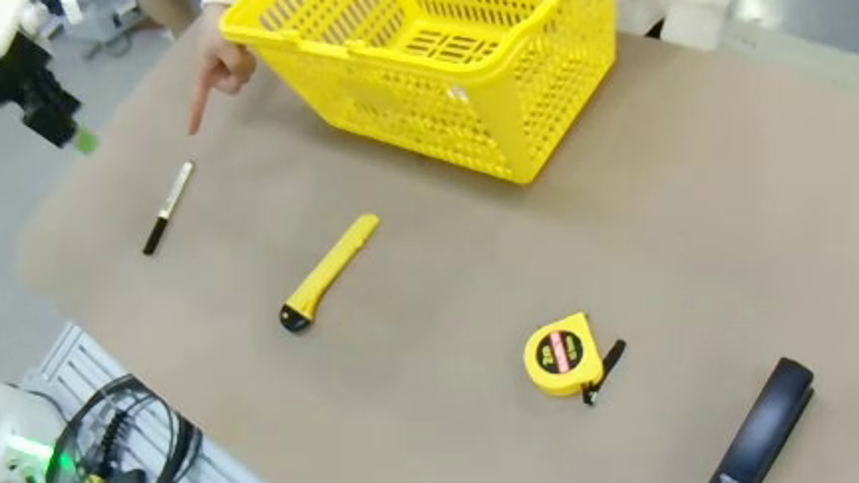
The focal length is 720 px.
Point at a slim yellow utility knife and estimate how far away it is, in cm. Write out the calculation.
Pixel: (299, 311)
Edge pixels: (287, 326), (375, 216)
Size in pixels = √((375 − 287)² + (326 − 216)²) = 141 px
True size ≈ 14.6 cm
Distance from the camera = focal length × true size / size in pixels = 720 × 14.6 / 141 = 74.6 cm
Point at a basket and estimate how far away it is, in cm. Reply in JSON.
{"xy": [440, 18], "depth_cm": 80.1}
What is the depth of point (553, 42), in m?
0.554
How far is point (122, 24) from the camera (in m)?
2.717
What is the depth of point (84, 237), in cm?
99.9
